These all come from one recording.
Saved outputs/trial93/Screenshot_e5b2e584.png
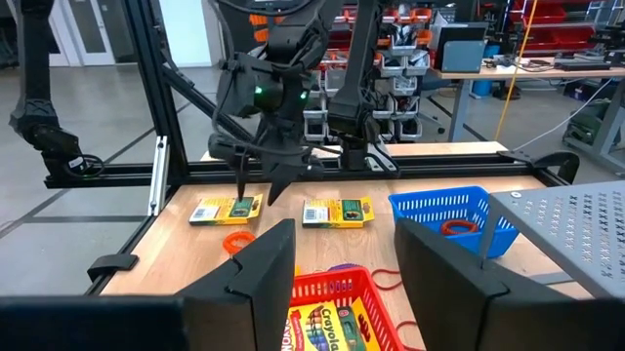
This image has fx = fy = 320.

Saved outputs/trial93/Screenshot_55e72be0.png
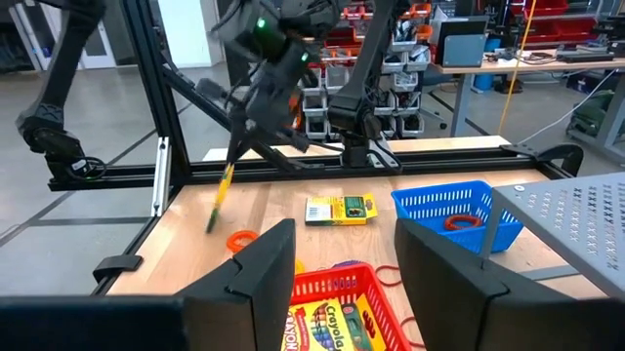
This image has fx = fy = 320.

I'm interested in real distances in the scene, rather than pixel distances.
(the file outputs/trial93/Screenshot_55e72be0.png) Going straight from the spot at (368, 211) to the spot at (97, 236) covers 1.92 meters.
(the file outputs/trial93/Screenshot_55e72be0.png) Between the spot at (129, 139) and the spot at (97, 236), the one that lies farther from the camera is the spot at (129, 139).
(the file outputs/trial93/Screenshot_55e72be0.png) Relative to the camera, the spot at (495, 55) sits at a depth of 2.15 meters.
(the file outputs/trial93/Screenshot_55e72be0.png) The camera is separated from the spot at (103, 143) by 2.95 meters.
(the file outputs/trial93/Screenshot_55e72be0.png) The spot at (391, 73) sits 2.13 meters from the camera.
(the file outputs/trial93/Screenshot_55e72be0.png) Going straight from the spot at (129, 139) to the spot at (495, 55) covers 3.19 meters.
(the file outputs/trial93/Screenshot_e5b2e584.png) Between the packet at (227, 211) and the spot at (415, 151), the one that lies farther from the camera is the spot at (415, 151).
